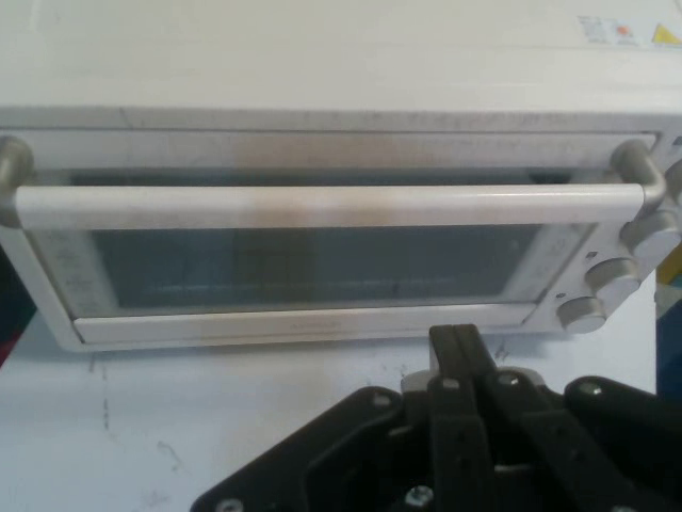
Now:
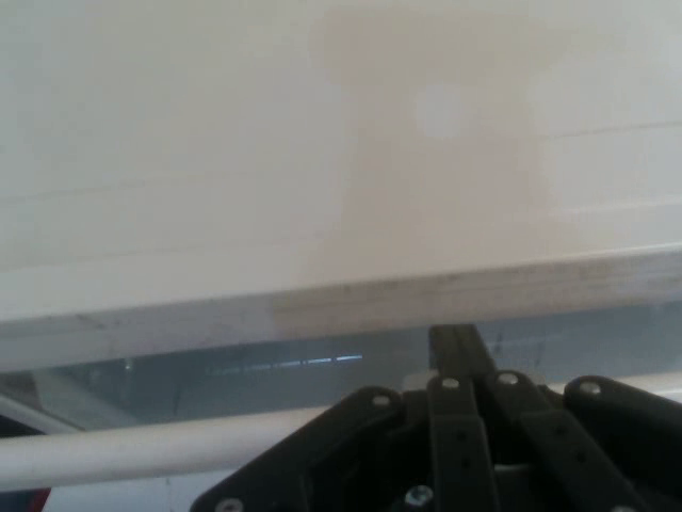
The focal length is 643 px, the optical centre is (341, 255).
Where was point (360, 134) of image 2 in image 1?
[319, 32]
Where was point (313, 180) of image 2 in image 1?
[286, 53]
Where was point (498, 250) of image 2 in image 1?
[405, 102]
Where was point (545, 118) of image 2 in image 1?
[439, 38]
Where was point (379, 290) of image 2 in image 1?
[327, 121]
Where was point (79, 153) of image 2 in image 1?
[119, 18]
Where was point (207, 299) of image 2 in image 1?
[210, 109]
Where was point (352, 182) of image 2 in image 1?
[312, 57]
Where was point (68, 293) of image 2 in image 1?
[112, 95]
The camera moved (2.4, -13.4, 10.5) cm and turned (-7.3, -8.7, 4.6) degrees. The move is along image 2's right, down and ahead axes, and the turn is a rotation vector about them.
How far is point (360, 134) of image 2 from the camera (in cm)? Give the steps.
In image 1: (319, 32)
Lens distortion: small
With the camera's turn undone = (319, 32) rotated by (7.3, 8.7, -4.6) degrees = (396, -67)
Disparity in y = -67 - 134 = -201 px
Pixels from centre = -67 - 255 = -322 px
Depth = (focal length * move down - pixels from centre * move ahead) / disparity = (643 * (-13.4) - (-322) * 10.5) / (-201) = (-8616.2 - (-3381)) / (-201) = -5235.2 / (-201) = 26.0 cm
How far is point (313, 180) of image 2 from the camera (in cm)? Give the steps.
In image 1: (286, 53)
Lens distortion: small
With the camera's turn undone = (286, 53) rotated by (7.3, 8.7, -4.6) degrees = (363, -39)
Disparity in y = -39 - 180 = -219 px
Pixels from centre = -39 - 255 = -294 px
Depth = (focal length * move down - pixels from centre * move ahead) / disparity = (643 * (-13.4) - (-294) * 10.5) / (-219) = (-8616.2 - (-3087)) / (-219) = -5529.2 / (-219) = 25.2 cm
